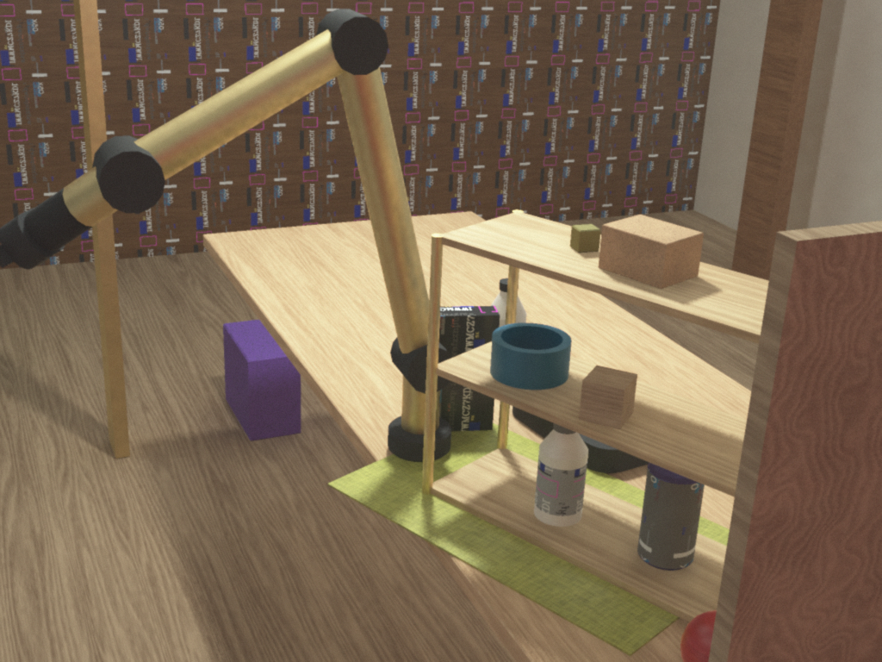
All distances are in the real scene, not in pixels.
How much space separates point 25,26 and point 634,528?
326.4 centimetres

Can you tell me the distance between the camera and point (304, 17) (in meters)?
4.243

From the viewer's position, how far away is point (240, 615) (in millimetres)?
2304

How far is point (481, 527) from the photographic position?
4.597 ft

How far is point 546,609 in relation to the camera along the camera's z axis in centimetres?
125.5

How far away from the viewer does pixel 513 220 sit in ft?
4.644

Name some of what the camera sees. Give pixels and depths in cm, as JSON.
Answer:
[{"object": "can", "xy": [669, 519], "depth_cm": 128.5}, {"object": "bottle", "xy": [561, 477], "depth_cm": 136.8}]

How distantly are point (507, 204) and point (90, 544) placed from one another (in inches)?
109.54

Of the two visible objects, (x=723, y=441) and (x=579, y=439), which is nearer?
(x=723, y=441)

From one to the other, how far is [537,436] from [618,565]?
0.349m

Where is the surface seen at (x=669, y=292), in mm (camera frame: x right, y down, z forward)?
(241, -40, 1191)

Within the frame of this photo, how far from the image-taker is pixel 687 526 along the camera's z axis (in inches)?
50.81

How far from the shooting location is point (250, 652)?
2.198 m

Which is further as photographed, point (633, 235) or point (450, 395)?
point (450, 395)

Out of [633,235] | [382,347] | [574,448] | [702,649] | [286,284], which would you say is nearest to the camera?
[702,649]

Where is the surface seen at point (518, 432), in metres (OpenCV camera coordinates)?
(0.114, 0.148, 1.651)

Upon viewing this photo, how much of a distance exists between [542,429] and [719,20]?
3783 millimetres

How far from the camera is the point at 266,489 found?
9.099 ft
